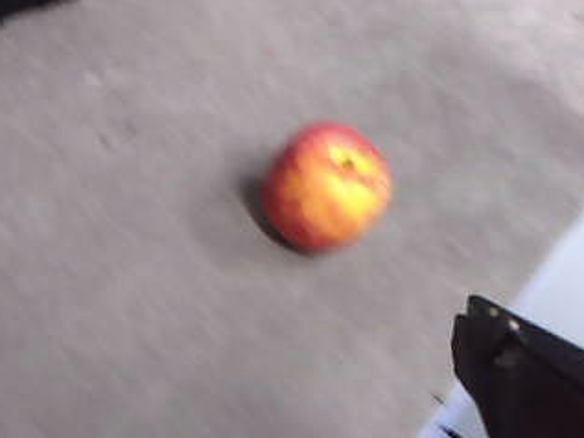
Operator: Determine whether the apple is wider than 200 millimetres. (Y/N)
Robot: N
